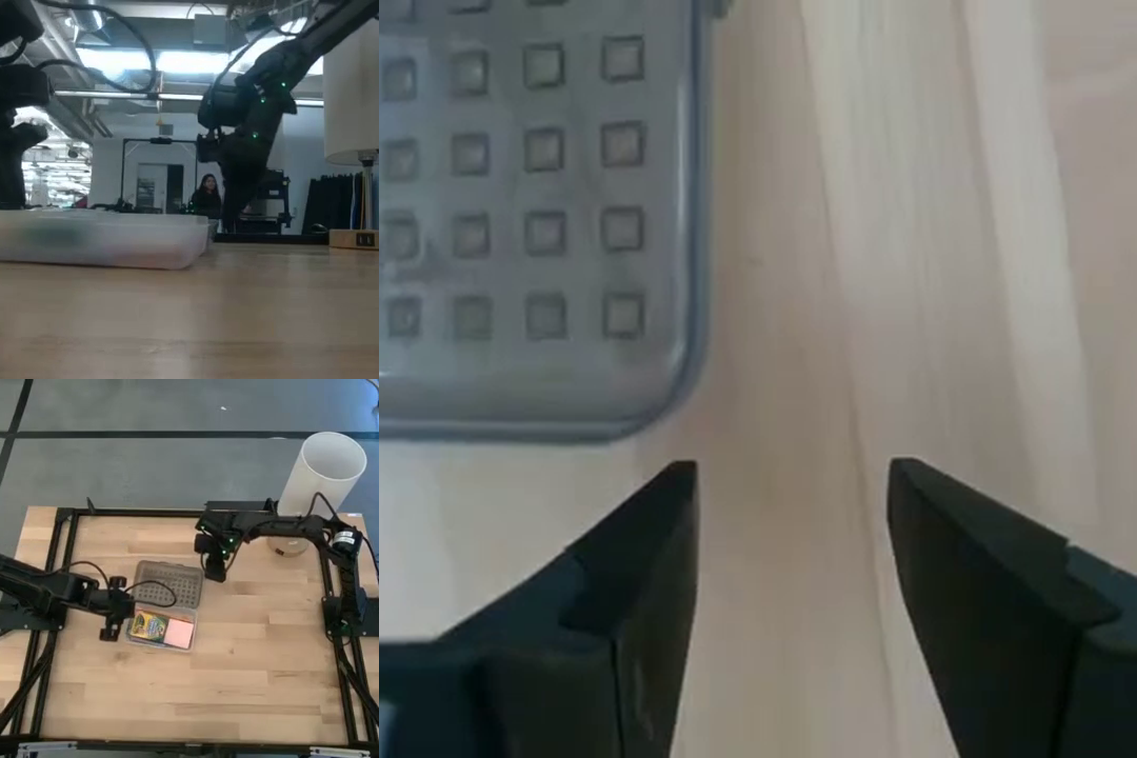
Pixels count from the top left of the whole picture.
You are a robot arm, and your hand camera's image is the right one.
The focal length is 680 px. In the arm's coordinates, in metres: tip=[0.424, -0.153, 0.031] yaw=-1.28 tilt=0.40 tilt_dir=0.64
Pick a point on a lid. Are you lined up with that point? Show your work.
Lid: pixel (405, 211)
Going straight down, the gripper lands at: (811, 468)
Offset right in the image ≈ -0.090 m
Offset up in the image ≈ 0.056 m
Image right, in the arm's axes = (cos(yaw), sin(yaw)) = (cos(-1.28), sin(-1.28)) = (0.287, -0.958)
Image up, in the arm's axes = (-sin(yaw), cos(yaw)) = (0.958, 0.287)
Move = offset right × image right + offset up × image up = -0.090 × (0.287, -0.958) + 0.056 × (0.958, 0.287) = (0.028, 0.102) m
Goal = tip + move = (0.424, -0.153) + (0.028, 0.102) = (0.452, -0.051) m
Distance to move = √(0.028² + 0.102²) = 0.106 m
Lined up (within 0.02 m)? 0.106 ≥ 0.02, so no
